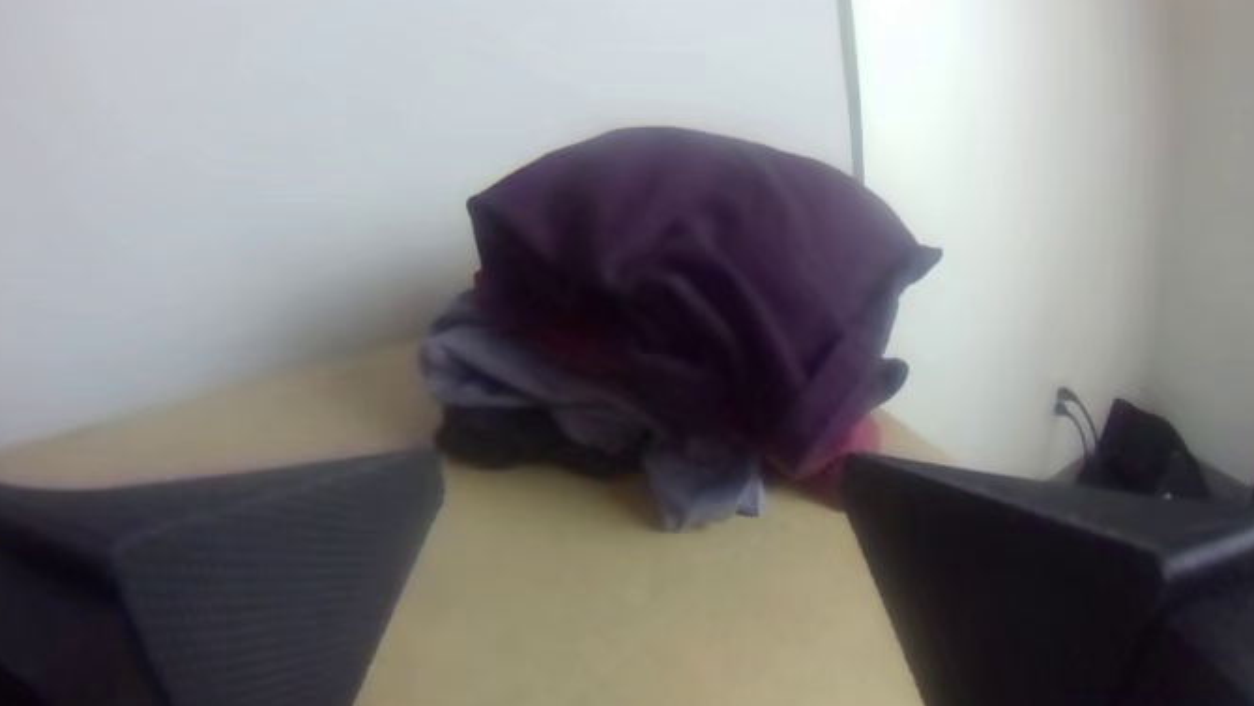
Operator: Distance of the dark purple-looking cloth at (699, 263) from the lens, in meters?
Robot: 0.271 m
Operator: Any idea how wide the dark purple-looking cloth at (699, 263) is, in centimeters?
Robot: 20.1 cm
